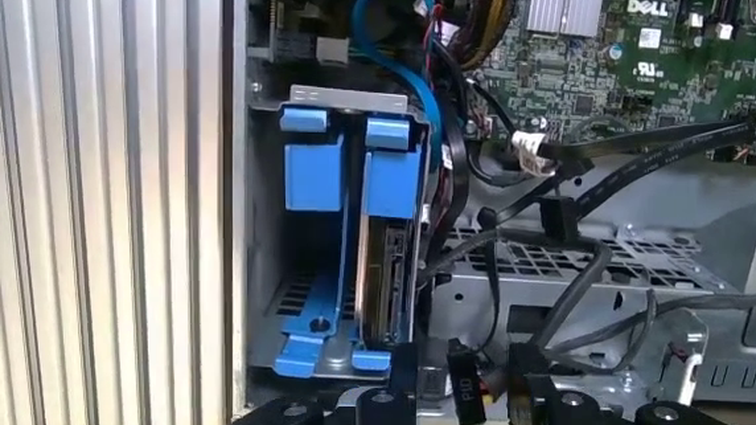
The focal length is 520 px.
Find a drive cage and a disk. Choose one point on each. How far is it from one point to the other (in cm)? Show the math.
Drive cage: at (346, 97), depth: about 19.6 cm
Disk: at (378, 277), depth: about 22.0 cm
Offset across the image: about 7.1 cm
Depth offset = 22.0 - 19.6 = 2.4 cm
Straight-line distance = sqrt(offset across the image^2 + depth offset^2) = sqrt(7.1^2 + 2.4^2) = 7.5 cm
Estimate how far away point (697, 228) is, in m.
0.38
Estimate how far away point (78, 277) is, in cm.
37.2
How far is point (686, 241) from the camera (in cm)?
37.5
